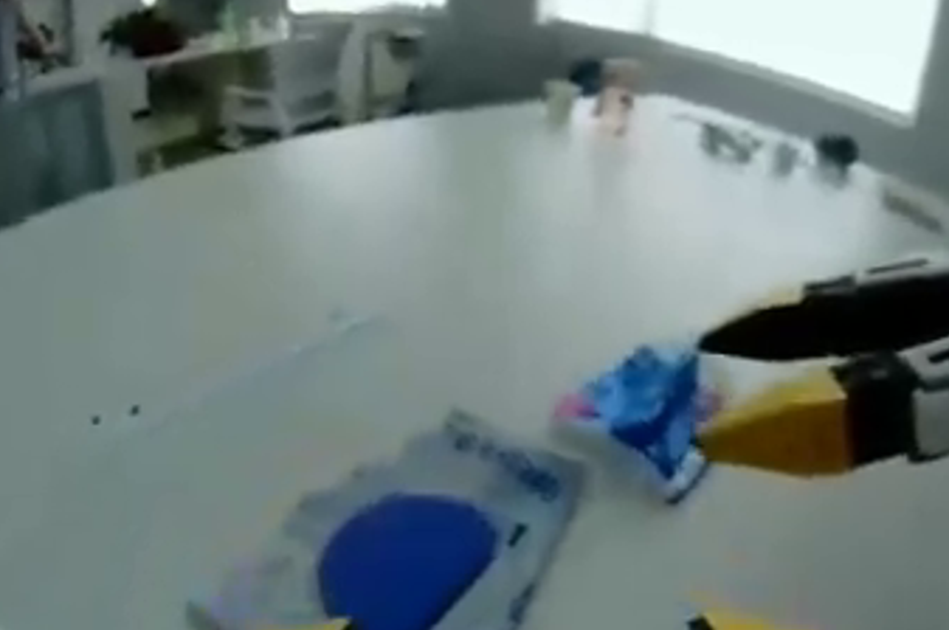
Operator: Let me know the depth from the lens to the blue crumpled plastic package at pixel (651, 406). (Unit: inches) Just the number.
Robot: 15.8
